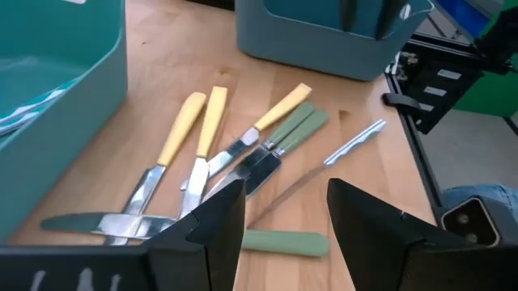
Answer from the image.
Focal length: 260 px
1. Turn this picture upside down. Is the yellow-handled knife at pixel column 195, row 102 then on the right or left of the pale yellow handle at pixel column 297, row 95? Answer in JSON.
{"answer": "right"}
2. During a left-to-right gripper sweep in the camera's view, is the green-handled knife at pixel column 133, row 226 reached before or after the gripper's present spot? Answer in JSON.
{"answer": "before"}
3. A rope from the camera is just long enough to reach the green-handled knife at pixel column 133, row 226. Would it reach the yellow-handled knife at pixel column 195, row 102 too? Answer in JSON.
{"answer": "no"}
4. Which way in the image would the green-handled knife at pixel column 133, row 226 need to slide to cover the pale yellow handle, right or left? Answer in JSON.
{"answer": "right"}
